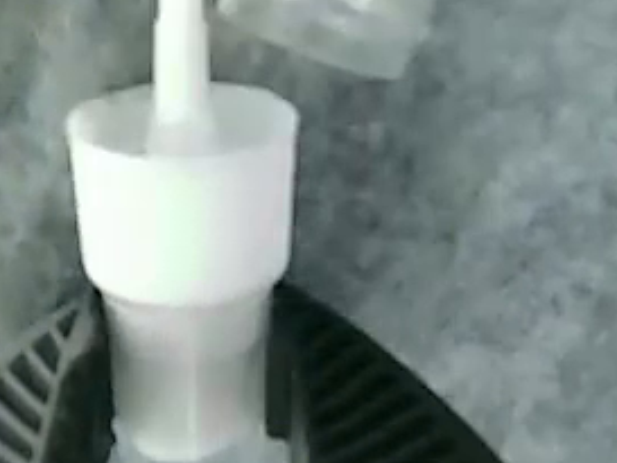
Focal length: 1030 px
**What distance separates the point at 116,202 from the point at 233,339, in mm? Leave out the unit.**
24

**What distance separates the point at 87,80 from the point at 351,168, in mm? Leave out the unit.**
36

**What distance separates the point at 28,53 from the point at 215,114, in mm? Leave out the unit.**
22

